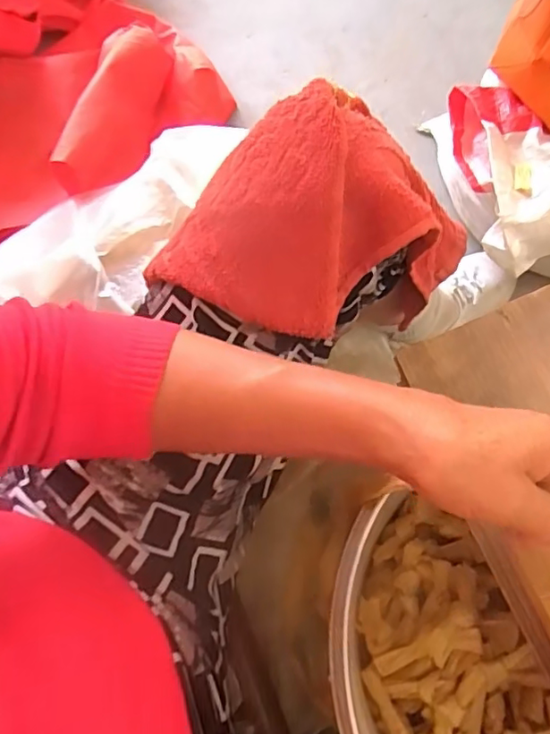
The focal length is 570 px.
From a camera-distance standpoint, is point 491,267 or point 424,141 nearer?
point 491,267

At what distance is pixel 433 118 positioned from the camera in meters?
0.875

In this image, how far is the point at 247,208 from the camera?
345 millimetres

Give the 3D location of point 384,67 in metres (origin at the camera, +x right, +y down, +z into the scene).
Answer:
(0.207, -0.571, 0.981)

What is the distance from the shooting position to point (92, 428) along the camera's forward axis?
321mm

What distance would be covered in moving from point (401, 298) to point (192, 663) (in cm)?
31.9

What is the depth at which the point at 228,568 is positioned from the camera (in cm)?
47.2

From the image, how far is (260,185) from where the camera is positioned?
34.2 centimetres

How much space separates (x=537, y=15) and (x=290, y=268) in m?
0.410

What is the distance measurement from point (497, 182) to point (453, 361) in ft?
0.705

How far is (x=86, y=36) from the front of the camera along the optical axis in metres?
1.032

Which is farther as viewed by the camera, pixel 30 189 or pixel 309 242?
pixel 30 189

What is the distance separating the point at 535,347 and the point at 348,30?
0.901 meters

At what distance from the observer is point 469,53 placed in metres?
0.934

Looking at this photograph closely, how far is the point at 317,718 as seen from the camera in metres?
0.498

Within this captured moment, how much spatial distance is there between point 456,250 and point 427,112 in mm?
457

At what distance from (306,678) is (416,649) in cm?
10.2

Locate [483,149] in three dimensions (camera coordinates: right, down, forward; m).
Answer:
(0.225, -0.235, 0.552)

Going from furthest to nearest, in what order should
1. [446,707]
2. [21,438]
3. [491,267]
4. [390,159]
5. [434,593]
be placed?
[491,267]
[434,593]
[446,707]
[390,159]
[21,438]

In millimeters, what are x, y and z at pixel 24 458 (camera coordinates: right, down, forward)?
(-123, 42, 331)

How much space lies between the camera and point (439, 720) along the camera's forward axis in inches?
17.01

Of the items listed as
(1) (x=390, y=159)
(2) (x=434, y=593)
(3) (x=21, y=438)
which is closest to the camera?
(3) (x=21, y=438)
